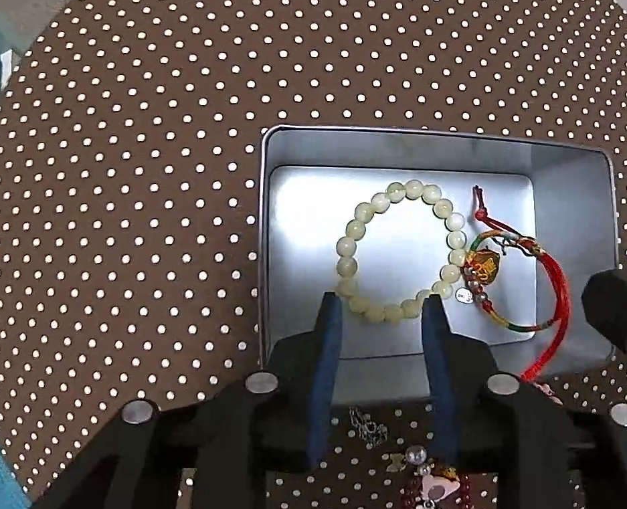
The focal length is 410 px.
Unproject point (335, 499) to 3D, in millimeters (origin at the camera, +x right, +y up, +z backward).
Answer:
(7, -140, -214)

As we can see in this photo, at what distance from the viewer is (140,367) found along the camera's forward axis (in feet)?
0.685

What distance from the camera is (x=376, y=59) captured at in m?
0.226

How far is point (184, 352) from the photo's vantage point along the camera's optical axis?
0.691 ft

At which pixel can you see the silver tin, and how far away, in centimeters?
(575, 168), 20.0 centimeters

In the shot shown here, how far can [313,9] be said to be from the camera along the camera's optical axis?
224mm

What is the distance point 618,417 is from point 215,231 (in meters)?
0.191

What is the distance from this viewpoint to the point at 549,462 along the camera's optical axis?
0.195ft

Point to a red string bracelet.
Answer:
(522,288)

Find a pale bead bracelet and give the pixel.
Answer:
[401, 251]

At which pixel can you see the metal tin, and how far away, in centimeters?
(575,255), 20.5 centimeters

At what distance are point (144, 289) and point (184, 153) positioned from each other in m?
0.074

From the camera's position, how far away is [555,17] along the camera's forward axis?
239 millimetres

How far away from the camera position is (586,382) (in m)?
0.230

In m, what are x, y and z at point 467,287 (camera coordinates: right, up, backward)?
(0.086, -0.020, -0.229)

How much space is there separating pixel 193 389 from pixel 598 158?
246 millimetres

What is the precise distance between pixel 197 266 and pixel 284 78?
0.366 ft

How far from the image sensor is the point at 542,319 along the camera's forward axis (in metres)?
0.227
